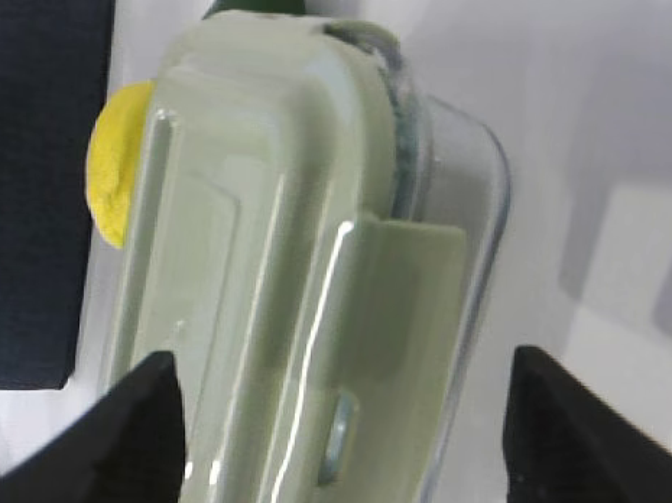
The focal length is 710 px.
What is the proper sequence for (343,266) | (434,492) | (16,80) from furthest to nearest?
(16,80) → (434,492) → (343,266)

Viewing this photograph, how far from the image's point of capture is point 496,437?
0.565 feet

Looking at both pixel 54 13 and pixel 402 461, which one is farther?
pixel 54 13

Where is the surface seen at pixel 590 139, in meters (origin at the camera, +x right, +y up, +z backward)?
(0.056, 0.025, -0.155)

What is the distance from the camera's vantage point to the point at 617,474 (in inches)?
3.15

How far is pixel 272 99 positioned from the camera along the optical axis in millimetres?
144

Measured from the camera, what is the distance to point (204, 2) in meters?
0.31

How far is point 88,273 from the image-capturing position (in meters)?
0.41

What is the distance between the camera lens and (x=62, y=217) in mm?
389

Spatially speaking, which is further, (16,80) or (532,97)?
(16,80)

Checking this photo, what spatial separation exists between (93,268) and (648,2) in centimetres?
33.0

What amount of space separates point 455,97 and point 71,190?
269 mm

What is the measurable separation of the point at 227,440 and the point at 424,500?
0.07m

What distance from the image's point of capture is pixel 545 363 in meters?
0.11

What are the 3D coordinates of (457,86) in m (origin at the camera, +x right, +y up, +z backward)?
(0.032, 0.044, -0.187)

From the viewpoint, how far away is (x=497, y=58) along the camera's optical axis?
176 mm

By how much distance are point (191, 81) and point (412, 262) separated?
77 mm

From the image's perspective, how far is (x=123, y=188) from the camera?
0.865 ft

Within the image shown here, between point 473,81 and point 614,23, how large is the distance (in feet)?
0.13

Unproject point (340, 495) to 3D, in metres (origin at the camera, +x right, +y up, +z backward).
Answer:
(0.001, -0.049, -0.144)

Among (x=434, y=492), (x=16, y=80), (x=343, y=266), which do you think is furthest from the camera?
(x=16, y=80)

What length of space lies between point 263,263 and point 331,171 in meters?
0.02
